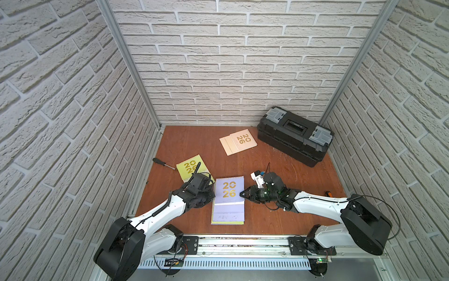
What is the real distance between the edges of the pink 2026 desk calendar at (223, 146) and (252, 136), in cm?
21.5
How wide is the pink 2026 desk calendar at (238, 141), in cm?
14.2
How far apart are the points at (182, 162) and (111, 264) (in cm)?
64.2
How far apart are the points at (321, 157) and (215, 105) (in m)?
0.72
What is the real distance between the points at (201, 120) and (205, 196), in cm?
64.8
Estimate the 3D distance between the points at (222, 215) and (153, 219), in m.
0.40
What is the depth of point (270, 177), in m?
0.69
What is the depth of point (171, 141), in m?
1.15
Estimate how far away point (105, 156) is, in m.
0.74
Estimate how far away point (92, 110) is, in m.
0.67
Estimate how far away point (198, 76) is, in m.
0.99
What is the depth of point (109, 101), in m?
0.76
